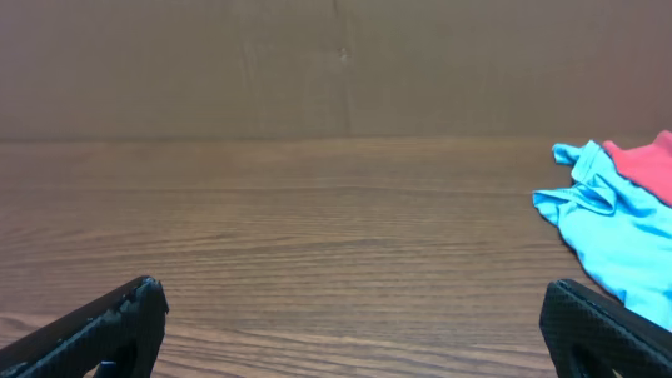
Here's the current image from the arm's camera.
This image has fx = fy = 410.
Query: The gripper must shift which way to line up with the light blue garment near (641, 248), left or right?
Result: Right
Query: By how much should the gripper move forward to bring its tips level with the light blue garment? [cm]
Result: Approx. 21.5 cm
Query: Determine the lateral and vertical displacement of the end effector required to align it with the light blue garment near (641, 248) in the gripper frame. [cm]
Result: Right 25.1 cm and down 15.3 cm
